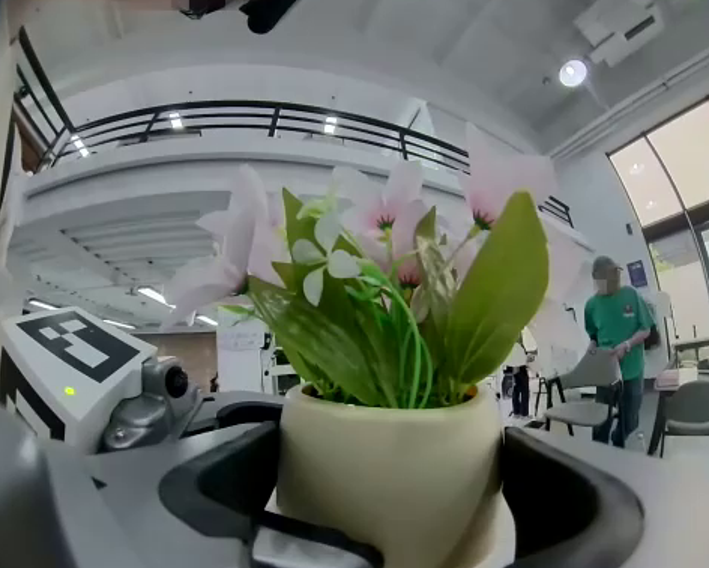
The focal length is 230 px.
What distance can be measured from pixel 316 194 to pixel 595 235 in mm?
4936

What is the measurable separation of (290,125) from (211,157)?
3.358 ft

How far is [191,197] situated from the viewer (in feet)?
5.00

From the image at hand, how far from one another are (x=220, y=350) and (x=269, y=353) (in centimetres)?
28.6

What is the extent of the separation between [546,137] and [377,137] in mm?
4454

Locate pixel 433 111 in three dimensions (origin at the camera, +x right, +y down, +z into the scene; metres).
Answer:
(1.186, -2.892, 3.203)

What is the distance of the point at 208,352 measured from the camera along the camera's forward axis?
5.23m

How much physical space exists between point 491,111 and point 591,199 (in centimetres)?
262.8

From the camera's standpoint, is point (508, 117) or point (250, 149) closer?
point (250, 149)

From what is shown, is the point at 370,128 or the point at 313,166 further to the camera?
the point at 370,128

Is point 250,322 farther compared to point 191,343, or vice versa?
point 191,343

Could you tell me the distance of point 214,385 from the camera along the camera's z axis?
4990 millimetres

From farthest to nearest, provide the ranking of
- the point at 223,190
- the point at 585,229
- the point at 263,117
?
the point at 585,229, the point at 263,117, the point at 223,190

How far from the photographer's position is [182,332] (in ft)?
16.91

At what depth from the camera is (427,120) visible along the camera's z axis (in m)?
3.10

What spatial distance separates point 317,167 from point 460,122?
3.18 m

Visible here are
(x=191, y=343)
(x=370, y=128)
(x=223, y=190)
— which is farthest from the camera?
(x=191, y=343)

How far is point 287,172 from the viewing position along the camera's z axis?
1710mm

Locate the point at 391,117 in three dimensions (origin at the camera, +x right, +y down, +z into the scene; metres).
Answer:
(0.590, -3.153, 3.831)

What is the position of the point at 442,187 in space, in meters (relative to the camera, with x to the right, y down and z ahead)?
(0.807, -0.945, 2.002)

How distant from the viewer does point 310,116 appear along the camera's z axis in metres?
2.28

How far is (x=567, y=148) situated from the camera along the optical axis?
3122 millimetres

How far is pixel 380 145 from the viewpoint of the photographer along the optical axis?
7.679ft
